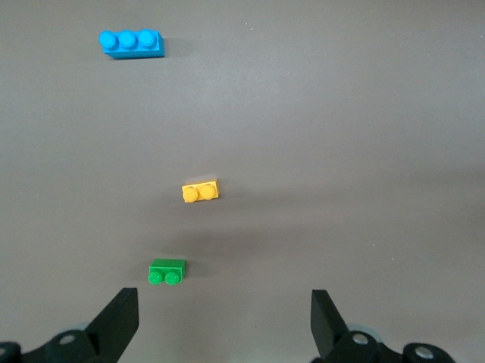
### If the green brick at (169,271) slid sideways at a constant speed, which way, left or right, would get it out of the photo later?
Right

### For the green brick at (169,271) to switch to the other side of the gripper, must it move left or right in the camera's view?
Right

